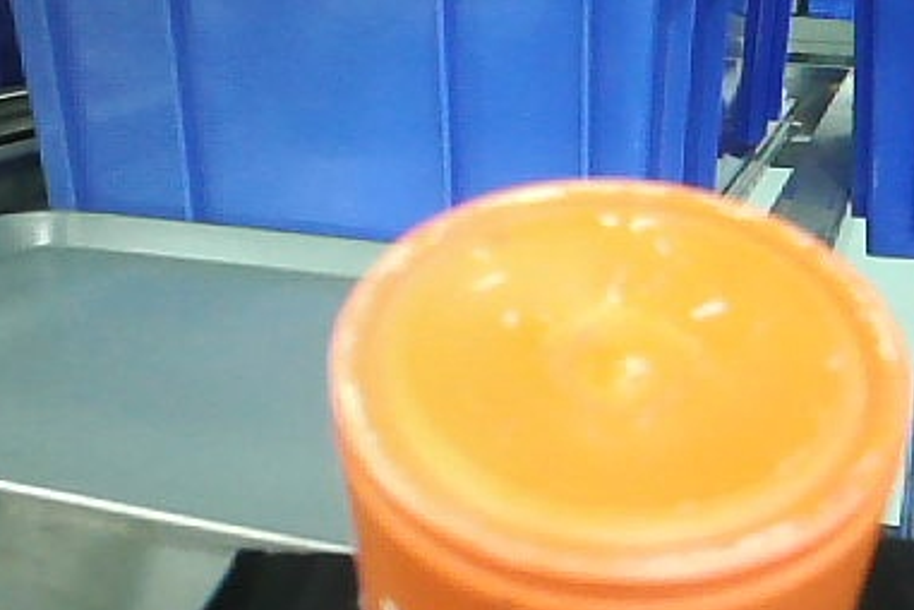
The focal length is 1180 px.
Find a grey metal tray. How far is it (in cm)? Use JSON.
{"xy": [63, 344], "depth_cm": 47.1}
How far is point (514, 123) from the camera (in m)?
0.536
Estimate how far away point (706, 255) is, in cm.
10.2
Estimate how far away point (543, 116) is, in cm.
53.1
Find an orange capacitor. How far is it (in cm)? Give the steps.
Pixel: (624, 390)
Endpoints: (358, 548), (876, 548)
Span in the image = 876 - 358 = 518 px
Actual span ≈ 3.9 cm
Distance = focal length · actual span / span in the image = 1180 · 3.9 / 518 = 8.9 cm
